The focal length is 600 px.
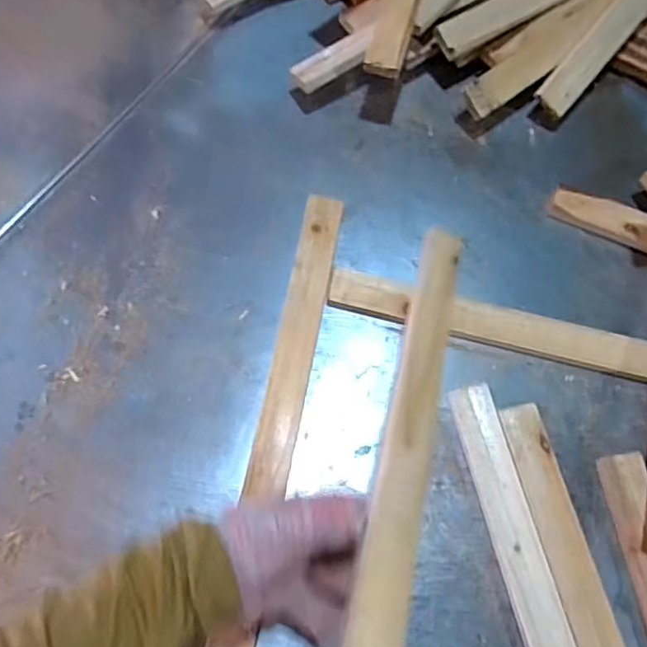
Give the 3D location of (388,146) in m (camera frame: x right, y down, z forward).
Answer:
(0.077, -0.208, 0.697)

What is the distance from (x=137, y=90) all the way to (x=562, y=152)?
507mm

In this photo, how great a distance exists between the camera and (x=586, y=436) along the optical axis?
1.903 ft

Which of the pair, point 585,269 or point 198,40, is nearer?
point 585,269

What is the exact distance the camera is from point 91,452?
563mm

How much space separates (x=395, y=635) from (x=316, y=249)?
0.37m

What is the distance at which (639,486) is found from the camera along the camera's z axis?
21.43 inches

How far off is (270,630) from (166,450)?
0.607 ft

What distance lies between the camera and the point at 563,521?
0.53m

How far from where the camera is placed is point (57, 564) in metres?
0.52

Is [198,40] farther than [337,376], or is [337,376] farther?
[198,40]

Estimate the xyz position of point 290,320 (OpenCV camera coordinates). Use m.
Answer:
(-0.032, -0.003, 0.595)

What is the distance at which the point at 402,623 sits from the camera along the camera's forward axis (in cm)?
40.2

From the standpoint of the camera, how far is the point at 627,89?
736 millimetres

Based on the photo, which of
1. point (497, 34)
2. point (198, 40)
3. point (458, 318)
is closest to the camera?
point (458, 318)

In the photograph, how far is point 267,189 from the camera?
667 millimetres

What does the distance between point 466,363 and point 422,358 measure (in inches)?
3.50

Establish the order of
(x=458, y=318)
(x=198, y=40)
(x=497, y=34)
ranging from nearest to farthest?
(x=458, y=318) < (x=497, y=34) < (x=198, y=40)

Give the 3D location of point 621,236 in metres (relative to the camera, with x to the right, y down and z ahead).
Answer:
(0.329, -0.096, 0.648)

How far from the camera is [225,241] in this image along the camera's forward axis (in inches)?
25.30

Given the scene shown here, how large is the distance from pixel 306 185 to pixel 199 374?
0.802 ft

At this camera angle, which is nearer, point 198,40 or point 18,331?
point 18,331

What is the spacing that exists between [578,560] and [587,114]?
1.692 ft
